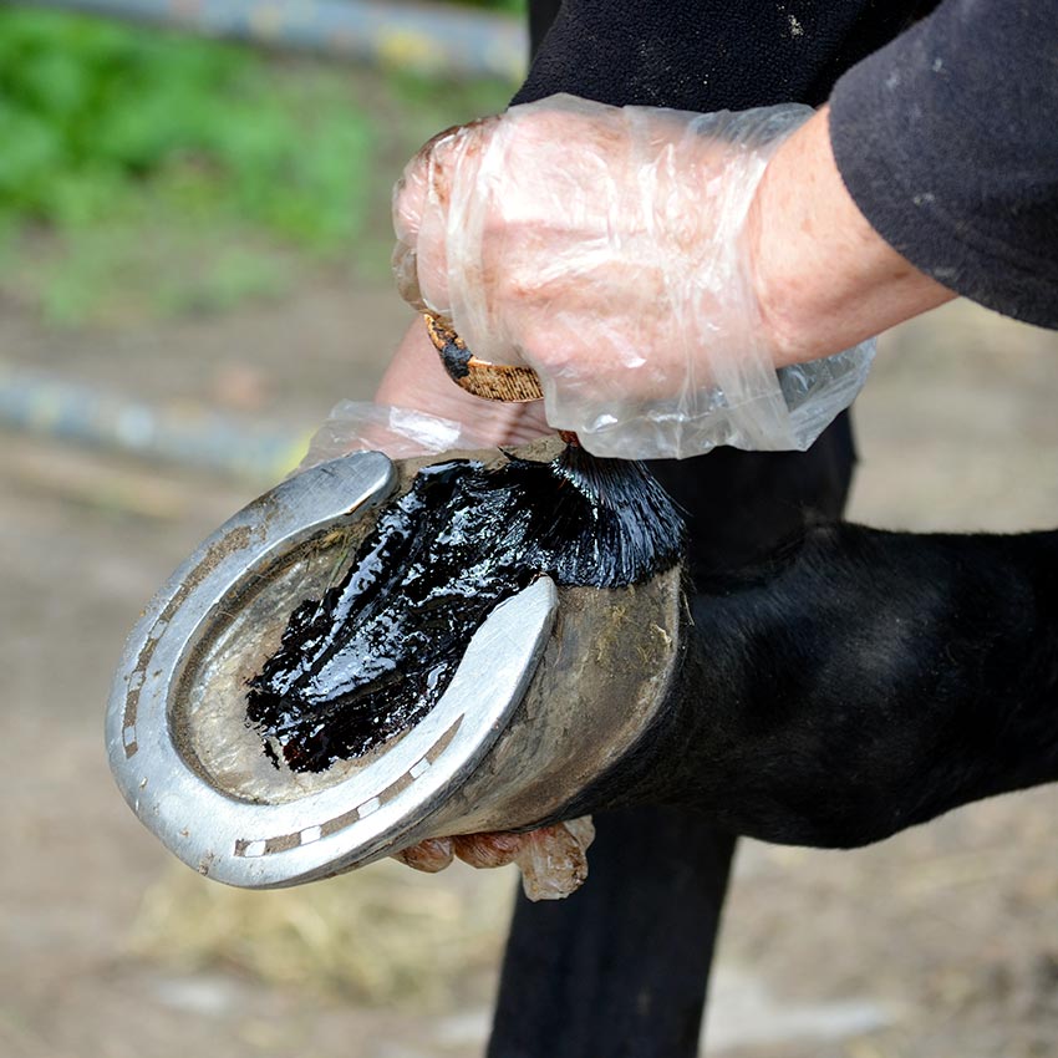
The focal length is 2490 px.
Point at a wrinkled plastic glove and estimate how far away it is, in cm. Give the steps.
Pixel: (617, 271)
Edge pixels: (427, 145), (830, 421)
Apparent size = sqrt((830 - 427)**2 + (421 - 145)**2) = 488 px
Actual size ~ 15.0 cm
Distance = focal length * actual size / apparent size = 2490 * 15.0 / 488 = 76.5 cm
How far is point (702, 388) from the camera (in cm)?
77.4
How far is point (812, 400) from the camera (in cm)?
83.2
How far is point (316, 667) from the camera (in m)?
0.801
